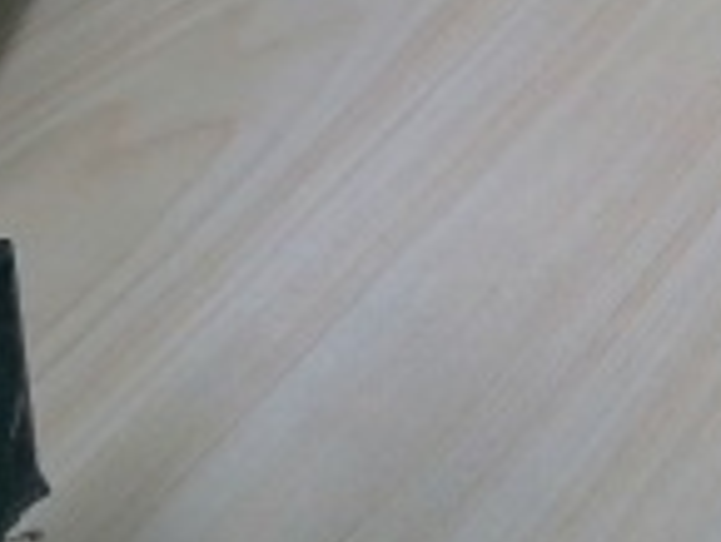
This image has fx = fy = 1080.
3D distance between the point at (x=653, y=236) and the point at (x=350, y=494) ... 7 centimeters
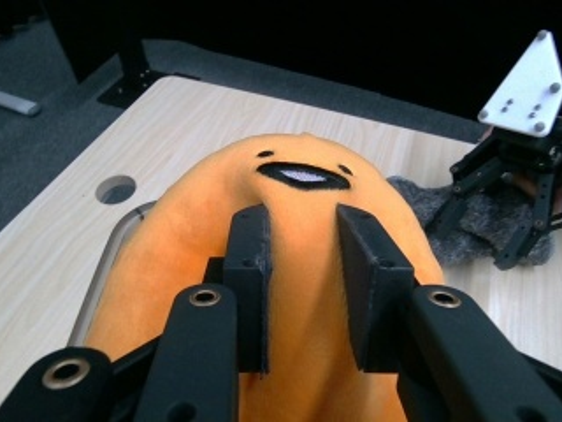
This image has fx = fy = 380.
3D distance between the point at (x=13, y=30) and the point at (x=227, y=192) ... 274 centimeters
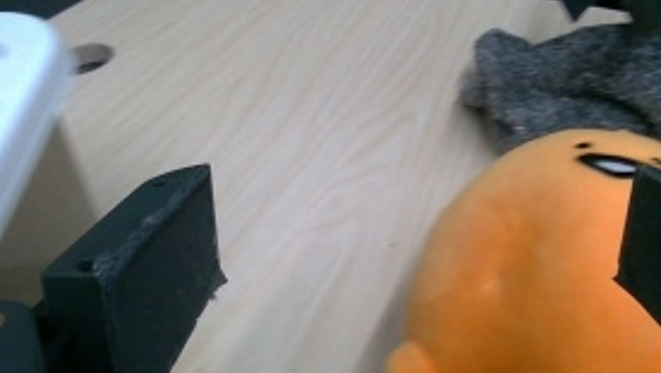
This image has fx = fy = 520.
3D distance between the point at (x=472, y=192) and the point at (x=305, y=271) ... 11 centimeters
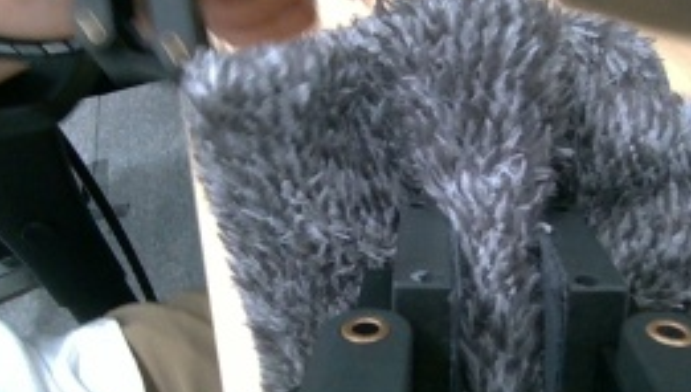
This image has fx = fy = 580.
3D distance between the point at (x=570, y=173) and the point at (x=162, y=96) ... 172 centimeters
